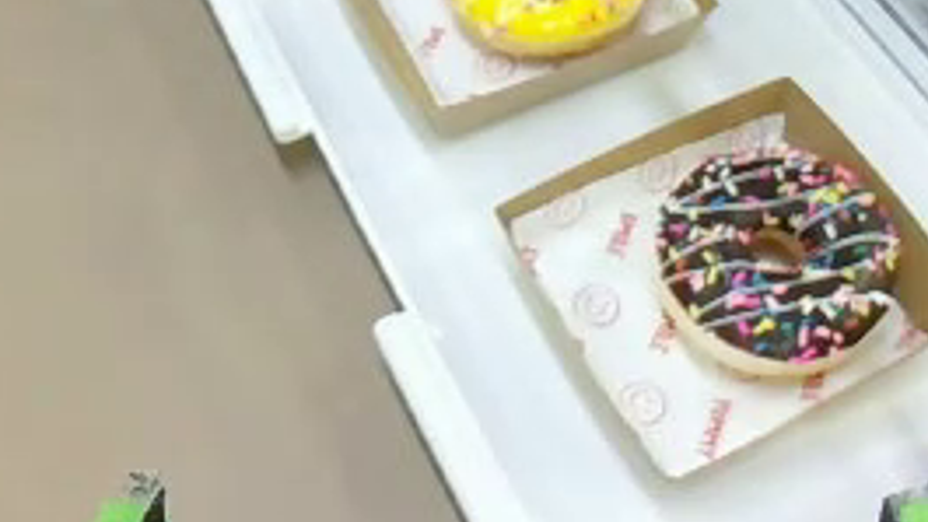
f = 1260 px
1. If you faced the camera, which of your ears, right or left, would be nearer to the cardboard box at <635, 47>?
left
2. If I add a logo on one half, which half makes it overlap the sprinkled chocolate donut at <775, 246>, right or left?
right
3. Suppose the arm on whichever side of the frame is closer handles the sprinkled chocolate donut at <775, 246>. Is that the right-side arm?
yes
